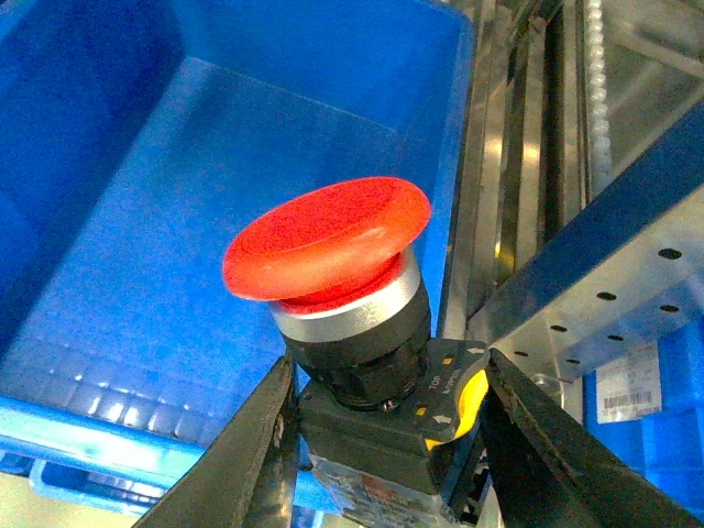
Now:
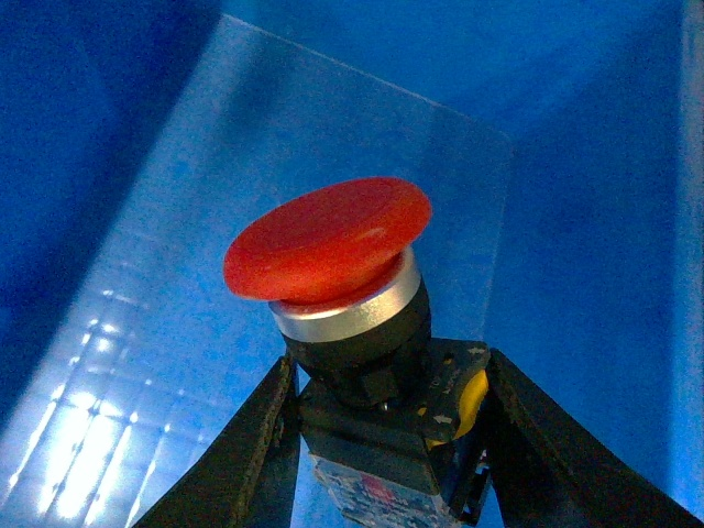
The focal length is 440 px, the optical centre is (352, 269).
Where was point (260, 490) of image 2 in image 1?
on the gripper
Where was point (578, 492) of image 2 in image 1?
on the gripper
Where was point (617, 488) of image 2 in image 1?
on the gripper
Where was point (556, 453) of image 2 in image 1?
on the gripper
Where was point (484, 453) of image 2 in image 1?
on the gripper
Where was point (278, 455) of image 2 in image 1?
on the gripper
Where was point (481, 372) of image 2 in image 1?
on the gripper
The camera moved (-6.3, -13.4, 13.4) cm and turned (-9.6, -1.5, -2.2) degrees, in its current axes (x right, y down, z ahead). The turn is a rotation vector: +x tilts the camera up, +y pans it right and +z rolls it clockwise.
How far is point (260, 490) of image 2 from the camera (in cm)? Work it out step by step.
Same point in image 1: it moves with the camera, so can't triangulate
Depth ~ 6.7 cm
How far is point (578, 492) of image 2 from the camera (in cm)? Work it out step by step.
Same point in image 1: it moves with the camera, so can't triangulate
Depth ~ 6.2 cm
